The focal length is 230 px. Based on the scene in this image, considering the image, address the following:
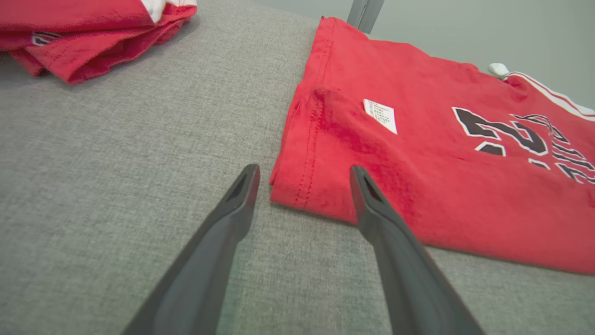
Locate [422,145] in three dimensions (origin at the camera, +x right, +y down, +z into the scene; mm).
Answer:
(90, -10, 162)

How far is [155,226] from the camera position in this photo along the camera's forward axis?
10.0cm

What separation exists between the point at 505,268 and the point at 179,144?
0.639 ft

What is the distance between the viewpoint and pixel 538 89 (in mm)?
258

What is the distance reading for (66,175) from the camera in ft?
0.342

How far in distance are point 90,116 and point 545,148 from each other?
0.345 m

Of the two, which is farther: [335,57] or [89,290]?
[335,57]

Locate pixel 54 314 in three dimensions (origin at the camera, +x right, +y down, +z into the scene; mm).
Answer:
(-89, 57, 76)

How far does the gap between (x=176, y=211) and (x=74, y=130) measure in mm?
77

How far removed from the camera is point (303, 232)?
0.111 metres

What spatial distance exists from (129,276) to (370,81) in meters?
0.210

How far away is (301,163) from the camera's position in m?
0.123

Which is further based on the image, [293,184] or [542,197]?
[542,197]

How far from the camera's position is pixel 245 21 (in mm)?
240

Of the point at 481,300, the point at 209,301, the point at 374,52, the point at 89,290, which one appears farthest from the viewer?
the point at 374,52

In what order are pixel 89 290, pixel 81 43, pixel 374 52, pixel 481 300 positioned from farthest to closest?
pixel 374 52 > pixel 81 43 > pixel 481 300 > pixel 89 290

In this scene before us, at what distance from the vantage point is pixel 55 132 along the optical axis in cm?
11.5

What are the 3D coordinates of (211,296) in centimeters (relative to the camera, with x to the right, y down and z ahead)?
(-2.4, 3.8, 6.2)

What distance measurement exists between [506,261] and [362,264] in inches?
3.55

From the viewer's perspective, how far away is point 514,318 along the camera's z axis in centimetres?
10.7

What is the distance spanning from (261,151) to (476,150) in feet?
0.522

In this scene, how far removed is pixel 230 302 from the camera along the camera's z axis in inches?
3.53

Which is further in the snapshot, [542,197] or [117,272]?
[542,197]
